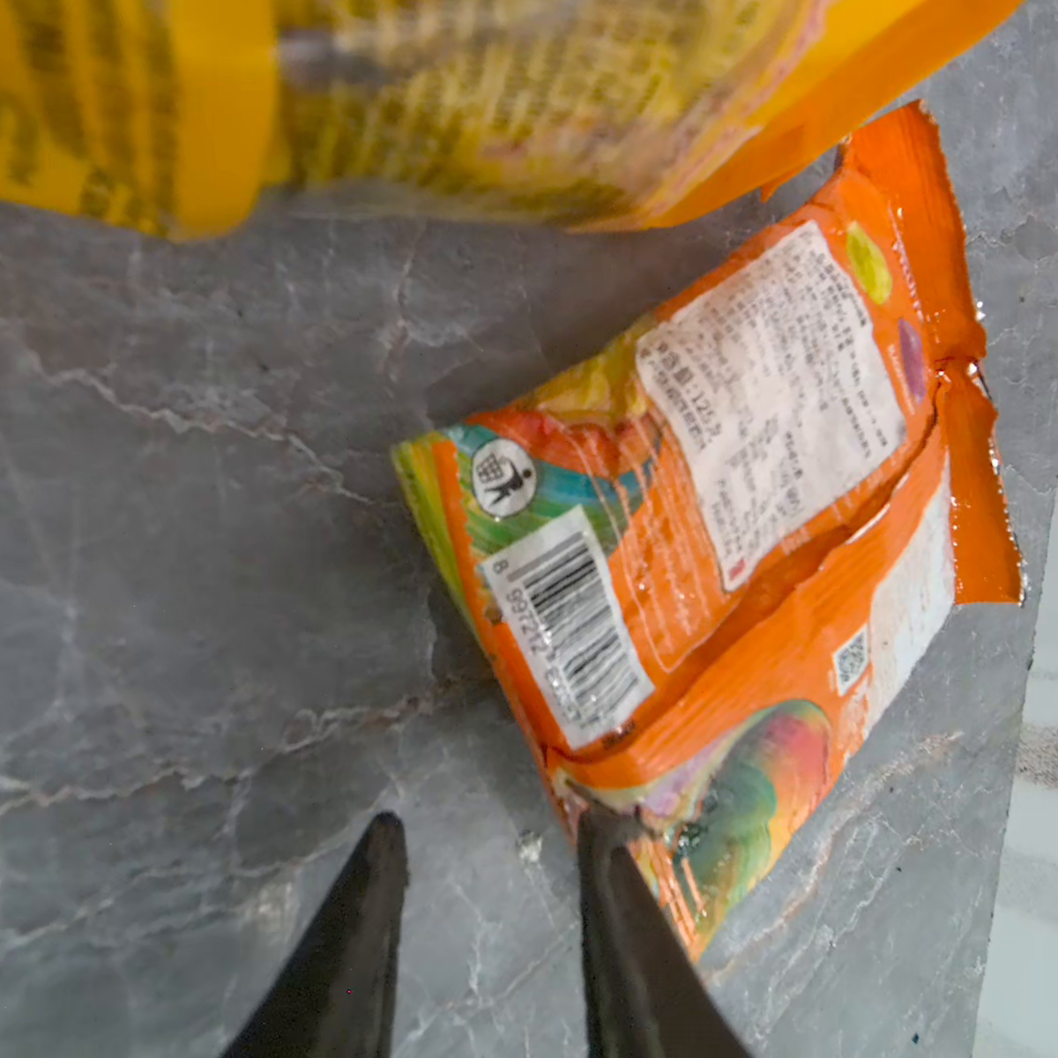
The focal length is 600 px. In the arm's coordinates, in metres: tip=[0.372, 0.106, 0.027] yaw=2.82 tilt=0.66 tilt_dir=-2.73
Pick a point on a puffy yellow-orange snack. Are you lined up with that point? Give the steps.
Puffy yellow-orange snack: at (261, 90)
Where the gripper would land if lowered vertically: (430, 796)
Gap right in the image ≈ -0.038 m
Gap up in the image ≈ 0.078 m
Image right, in the arm's axes = (cos(yaw), sin(yaw)) = (cos(2.82), sin(2.82)) = (-0.949, 0.316)
Image up, in the arm's axes = (-sin(yaw), cos(yaw)) = (-0.316, -0.949)
Move = gap right × image right + gap up × image up = -0.038 × (-0.949, 0.316) + 0.078 × (-0.316, -0.949) = (0.011, -0.086) m
Target = tip + move = (0.372, 0.106) + (0.011, -0.086) = (0.383, 0.020) m
Length of the move = √(0.011² + (-0.086)²) = 0.087 m
Lined up (within 0.02 m)? 0.087 ≥ 0.02, so no
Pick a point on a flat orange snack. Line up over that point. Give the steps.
Flat orange snack: at (719, 549)
Where the gripper would land if lowered vertically: (430, 796)
Gap right in the image ≈ 0.044 m
Gap up in the image ≈ 0.043 m
Image right, in the arm's axes = (cos(yaw), sin(yaw)) = (cos(2.82), sin(2.82)) = (-0.949, 0.316)
Image up, in the arm's axes = (-sin(yaw), cos(yaw)) = (-0.316, -0.949)
Move = gap right × image right + gap up × image up = 0.044 × (-0.949, 0.316) + 0.043 × (-0.316, -0.949) = (-0.055, -0.027) m
Target = tip + move = (0.372, 0.106) + (-0.055, -0.027) = (0.317, 0.079) m
Length of the move = √((-0.055)² + (-0.027)²) = 0.061 m
Lined up to begin with (within 0.02 m)? 0.061 ≥ 0.02, so no
